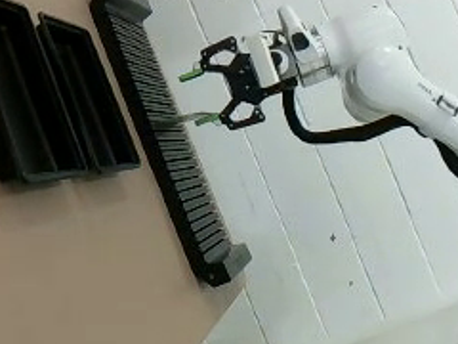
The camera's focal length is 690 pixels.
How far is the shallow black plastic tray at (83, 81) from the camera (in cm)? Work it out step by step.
Physical size ≈ 18.7 cm
Opposite edges: (58, 19), (117, 170)
Size in pixels = √((117 - 58)² + (170 - 19)²) = 162 px
Distance = focal length × physical size / size in pixels = 690 × 18.7 / 162 = 79.6 cm
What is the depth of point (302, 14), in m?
2.127
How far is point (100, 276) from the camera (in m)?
0.686
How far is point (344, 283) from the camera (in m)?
2.100
